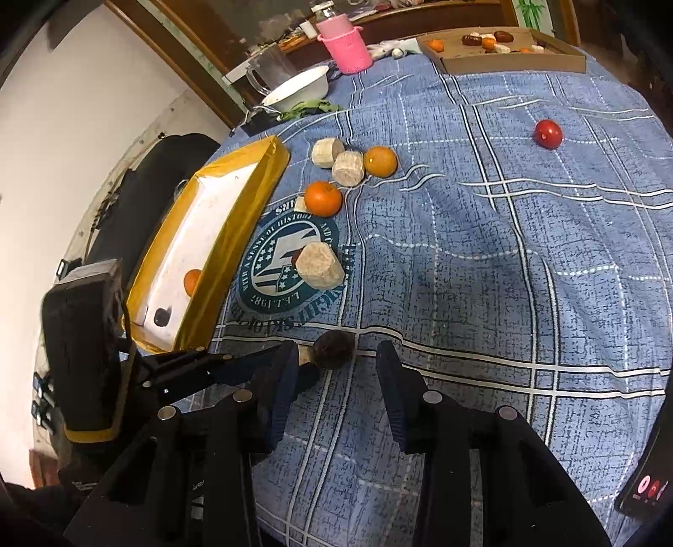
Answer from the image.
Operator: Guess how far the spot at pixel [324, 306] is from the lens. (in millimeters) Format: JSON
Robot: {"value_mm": 199}
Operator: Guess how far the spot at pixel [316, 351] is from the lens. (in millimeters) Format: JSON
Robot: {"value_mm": 165}
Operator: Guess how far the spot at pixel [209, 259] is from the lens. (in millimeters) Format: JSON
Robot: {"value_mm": 239}
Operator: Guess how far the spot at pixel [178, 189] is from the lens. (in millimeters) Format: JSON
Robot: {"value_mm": 976}
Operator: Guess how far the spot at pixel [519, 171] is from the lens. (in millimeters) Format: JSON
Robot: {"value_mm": 165}
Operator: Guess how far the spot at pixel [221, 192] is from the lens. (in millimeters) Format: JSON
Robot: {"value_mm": 402}
